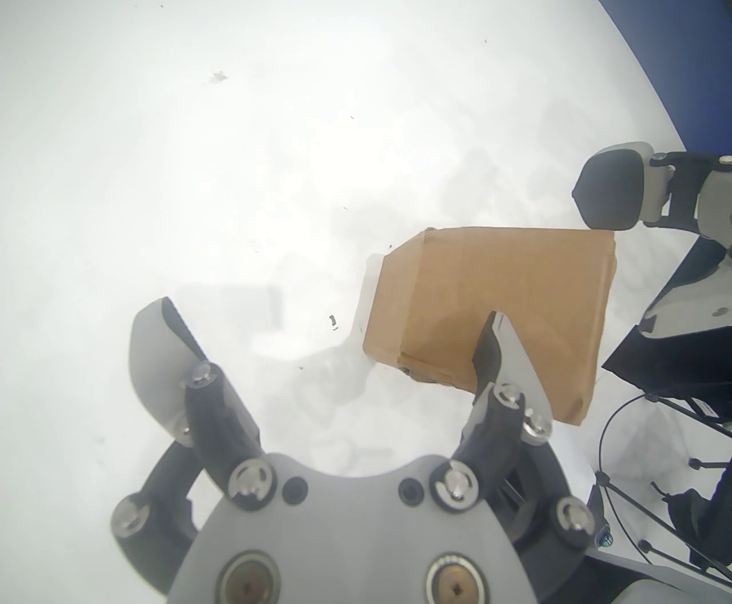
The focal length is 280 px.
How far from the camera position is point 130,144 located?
0.618 ft

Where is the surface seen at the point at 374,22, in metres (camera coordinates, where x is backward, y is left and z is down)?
(-0.230, -0.017, -0.251)

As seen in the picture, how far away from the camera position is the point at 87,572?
17.1 cm

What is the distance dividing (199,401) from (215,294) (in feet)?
0.481

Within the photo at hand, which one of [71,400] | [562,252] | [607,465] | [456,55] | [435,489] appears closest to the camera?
[435,489]

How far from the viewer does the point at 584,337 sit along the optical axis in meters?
0.105

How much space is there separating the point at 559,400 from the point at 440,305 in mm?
62

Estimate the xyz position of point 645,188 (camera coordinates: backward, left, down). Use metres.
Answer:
(-0.157, -0.182, -0.071)

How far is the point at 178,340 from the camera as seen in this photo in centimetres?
7.9

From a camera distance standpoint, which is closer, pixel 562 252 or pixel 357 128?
pixel 562 252

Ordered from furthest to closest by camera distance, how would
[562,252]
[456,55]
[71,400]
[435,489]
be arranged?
[456,55] → [71,400] → [562,252] → [435,489]

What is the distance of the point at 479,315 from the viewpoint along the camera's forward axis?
12.5 centimetres

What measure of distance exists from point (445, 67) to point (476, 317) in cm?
25.6

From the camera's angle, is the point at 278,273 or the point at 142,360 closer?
the point at 142,360

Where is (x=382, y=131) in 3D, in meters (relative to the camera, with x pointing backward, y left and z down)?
(-0.229, -0.023, -0.145)

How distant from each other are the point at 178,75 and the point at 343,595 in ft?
0.989

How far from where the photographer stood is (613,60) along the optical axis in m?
0.296

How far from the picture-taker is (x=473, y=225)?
0.244m

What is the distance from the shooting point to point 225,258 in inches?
7.90

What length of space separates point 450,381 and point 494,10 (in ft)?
1.247

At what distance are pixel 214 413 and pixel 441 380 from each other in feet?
0.324

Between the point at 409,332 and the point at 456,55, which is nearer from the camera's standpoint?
the point at 409,332

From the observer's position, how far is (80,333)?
17.9cm
